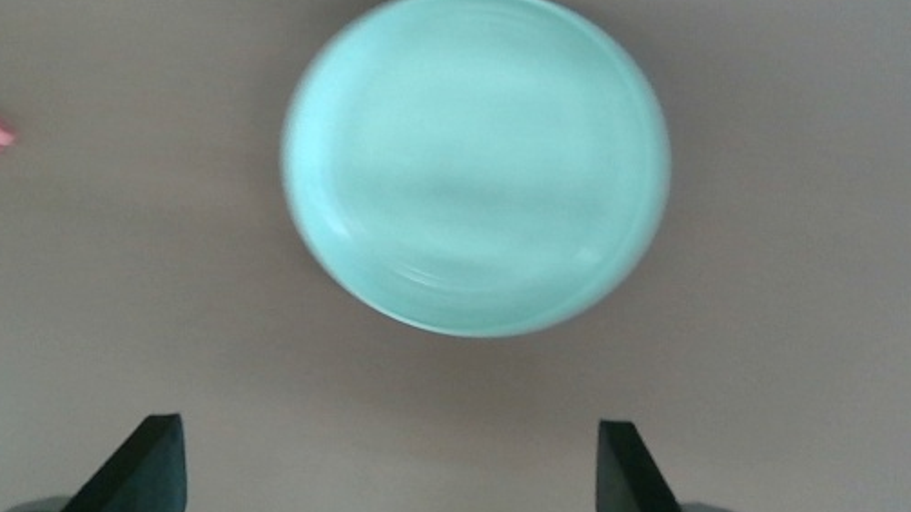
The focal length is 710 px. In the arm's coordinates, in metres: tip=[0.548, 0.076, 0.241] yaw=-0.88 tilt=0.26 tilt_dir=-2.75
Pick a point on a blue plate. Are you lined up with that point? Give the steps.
Blue plate: at (478, 144)
Going straight down, the gripper lands at: (452, 134)
Gap right in the picture ~ 0.013 m
Gap up in the picture ~ -0.006 m
Picture right, in the arm's axes = (cos(yaw), sin(yaw)) = (cos(-0.88), sin(-0.88)) = (0.637, -0.771)
Picture up, in the arm's axes = (-sin(yaw), cos(yaw)) = (0.771, 0.637)
Move = gap right * picture right + gap up * picture up = 0.013 * (0.637, -0.771) + (-0.006) * (0.771, 0.637) = (0.004, -0.014) m
Target = tip + move = (0.548, 0.076) + (0.004, -0.014) = (0.552, 0.062) m
Distance to move = sqrt(0.004**2 + (-0.014)**2) = 0.015 m
Lined up (within 0.02 m)? 0.015 < 0.02, so yes
